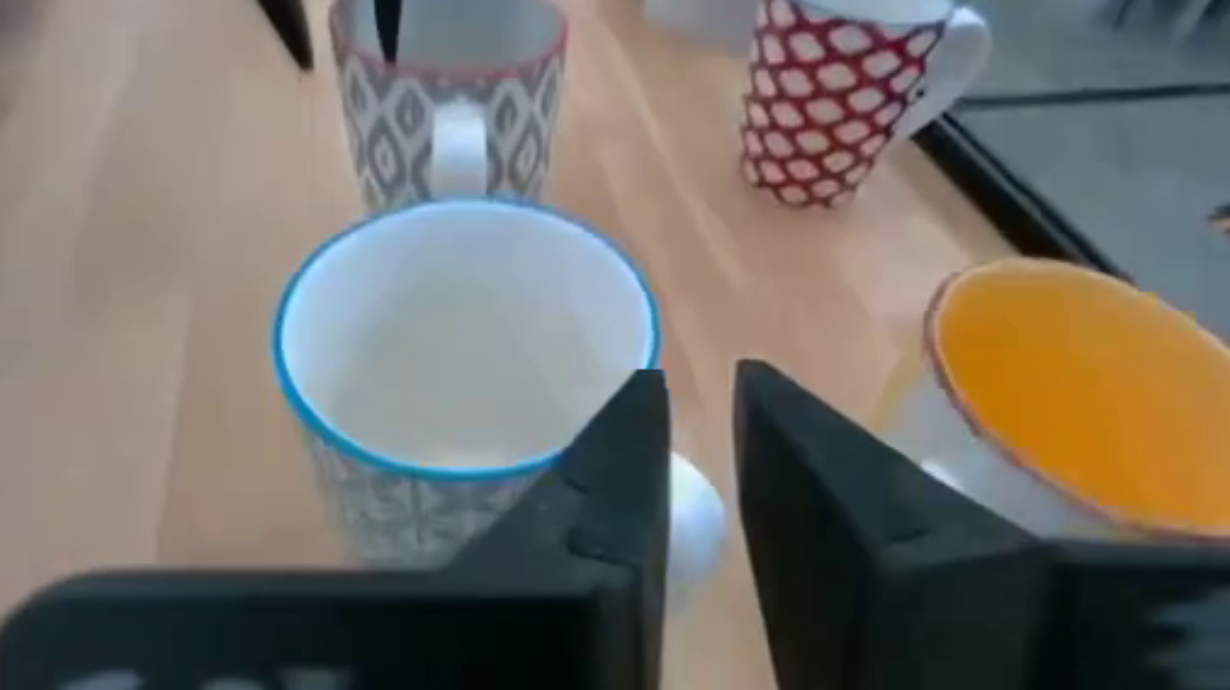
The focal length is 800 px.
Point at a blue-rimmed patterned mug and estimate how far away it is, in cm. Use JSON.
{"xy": [470, 326], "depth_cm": 21.2}
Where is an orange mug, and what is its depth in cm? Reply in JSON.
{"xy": [1075, 404], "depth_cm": 22.5}
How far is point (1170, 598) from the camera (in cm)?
3.5
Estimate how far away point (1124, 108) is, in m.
2.392
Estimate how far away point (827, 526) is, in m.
0.068
